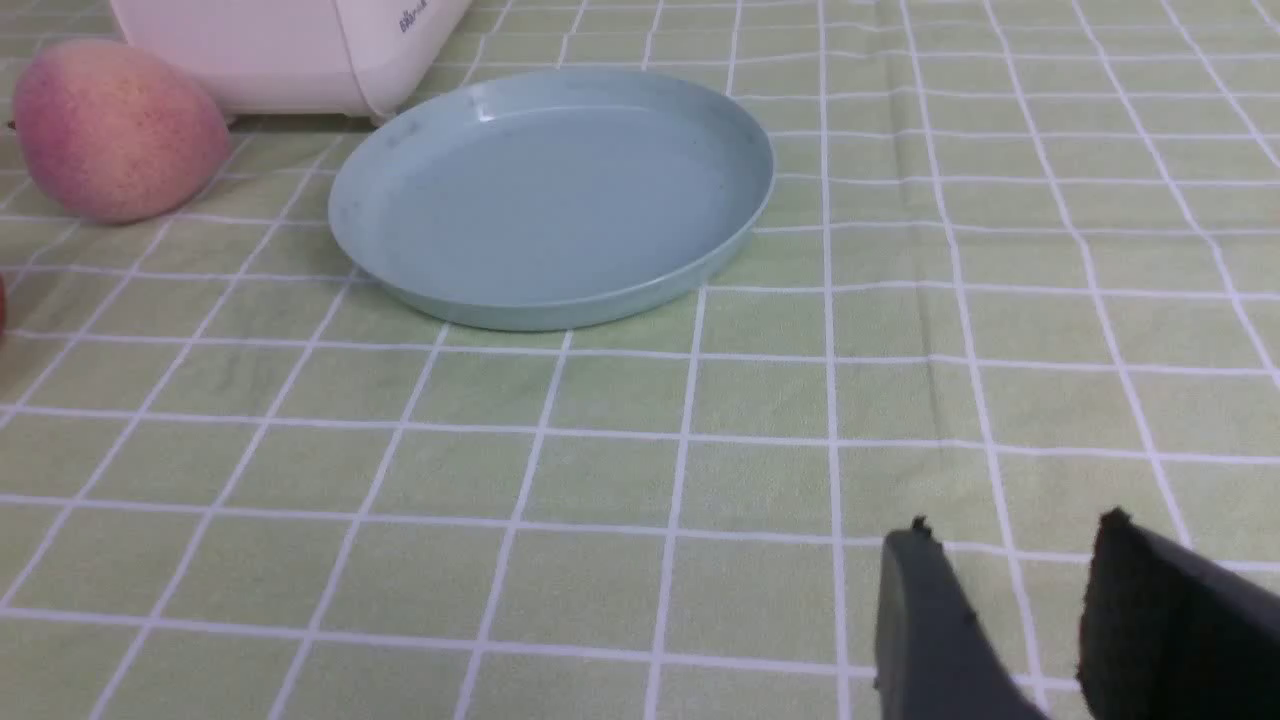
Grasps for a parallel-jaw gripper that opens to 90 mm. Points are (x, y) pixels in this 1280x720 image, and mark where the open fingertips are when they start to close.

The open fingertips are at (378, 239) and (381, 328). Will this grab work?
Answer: No

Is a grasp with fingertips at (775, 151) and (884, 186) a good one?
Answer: No

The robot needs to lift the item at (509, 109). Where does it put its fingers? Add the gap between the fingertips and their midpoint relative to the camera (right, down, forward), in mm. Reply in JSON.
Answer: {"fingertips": [[307, 315], [446, 249]], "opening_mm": 61, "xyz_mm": [-110, -38, 359]}

